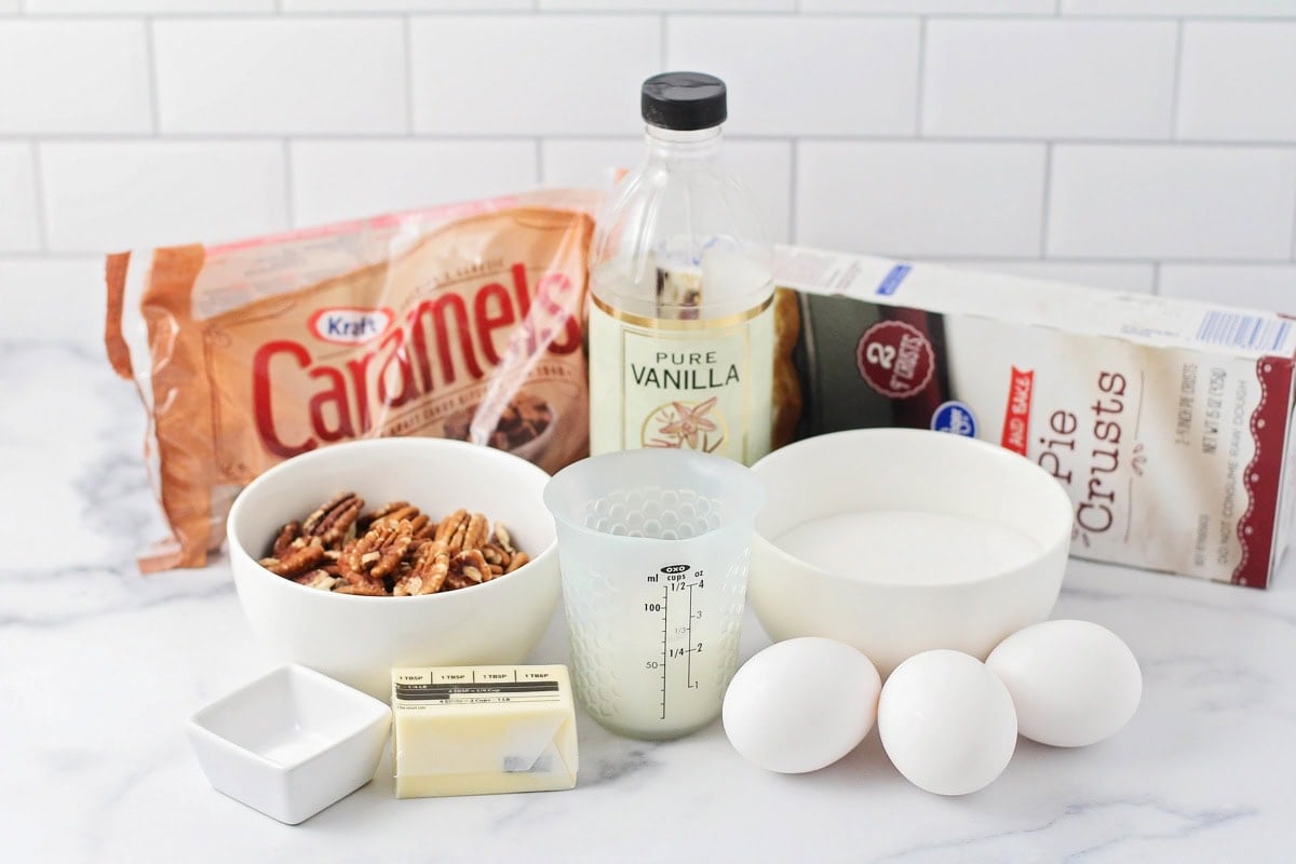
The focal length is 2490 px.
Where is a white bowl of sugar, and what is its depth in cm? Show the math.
Pixel: (906, 543)
Endpoints: (753, 540), (1069, 543)
Apparent span = sqrt((1069 - 753)^2 + (543 - 540)^2) = 316 px
Actual span ≈ 11.5 cm
Distance from the camera = focal length * actual span / apparent span = 2490 * 11.5 / 316 = 90.6 cm
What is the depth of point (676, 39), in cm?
103.5
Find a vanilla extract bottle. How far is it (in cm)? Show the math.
Pixel: (682, 291)
Endpoints: (682, 72), (682, 446)
Apparent span = 446 - 72 = 374 px
Actual span ≈ 13.6 cm
Distance from the camera = focal length * actual span / apparent span = 2490 * 13.6 / 374 = 90.5 cm
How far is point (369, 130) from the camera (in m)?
1.058
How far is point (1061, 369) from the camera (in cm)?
91.7
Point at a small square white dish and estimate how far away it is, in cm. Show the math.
Pixel: (292, 742)
Endpoints: (193, 751), (388, 732)
Apparent span = sqrt((388 - 193)^2 + (751 - 732)^2) = 196 px
Actual span ≈ 6.4 cm
Distance from the camera = focal length * actual span / apparent span = 2490 * 6.4 / 196 = 81.3 cm
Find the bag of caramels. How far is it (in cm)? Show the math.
Pixel: (354, 346)
Endpoints: (140, 393), (583, 292)
Apparent span = sqrt((583 - 140)^2 + (393 - 292)^2) = 454 px
Actual span ≈ 17.5 cm
Distance from the camera = focal length * actual span / apparent span = 2490 * 17.5 / 454 = 96.0 cm
